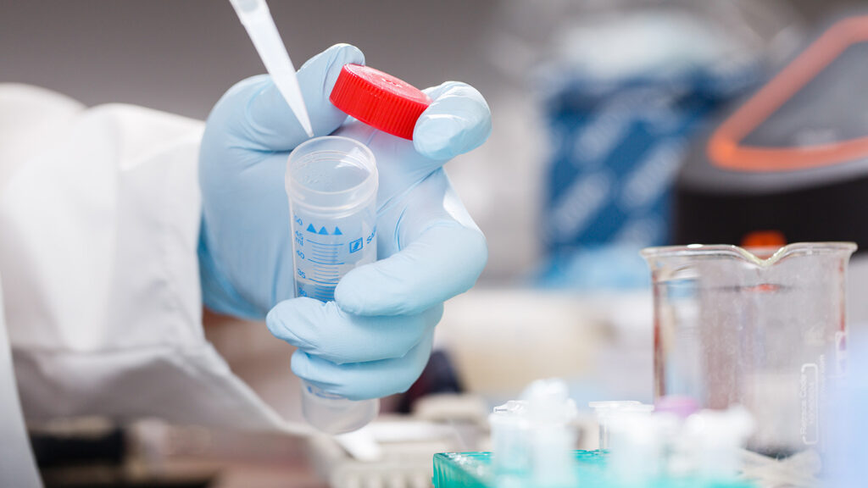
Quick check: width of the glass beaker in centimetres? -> 8.7 cm
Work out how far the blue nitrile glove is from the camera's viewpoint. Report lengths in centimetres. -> 36.0 cm
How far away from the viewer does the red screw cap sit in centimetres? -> 32.1 cm
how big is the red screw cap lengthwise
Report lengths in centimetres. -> 3.2 cm
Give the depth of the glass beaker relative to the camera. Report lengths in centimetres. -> 32.5 cm
